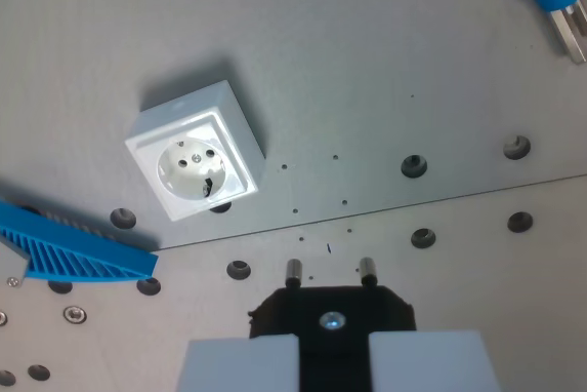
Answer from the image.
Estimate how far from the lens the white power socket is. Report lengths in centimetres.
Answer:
38.6 cm
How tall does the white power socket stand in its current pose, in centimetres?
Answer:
5.2 cm
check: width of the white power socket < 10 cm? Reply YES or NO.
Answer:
YES
